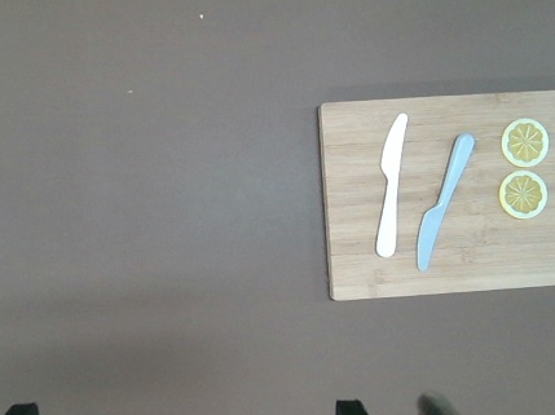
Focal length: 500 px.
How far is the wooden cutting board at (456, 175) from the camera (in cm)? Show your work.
Real span ≈ 23.5 cm
Edge pixels: (452, 96), (464, 290)
Apparent span = √((464 − 452)² + (290 − 96)²) = 194 px
Distance from the camera = focal length × real span ÷ apparent span = 500 × 23.5 ÷ 194 = 60.6 cm
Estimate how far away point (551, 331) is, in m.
0.61
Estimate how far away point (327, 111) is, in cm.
59.9
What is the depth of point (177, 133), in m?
0.61
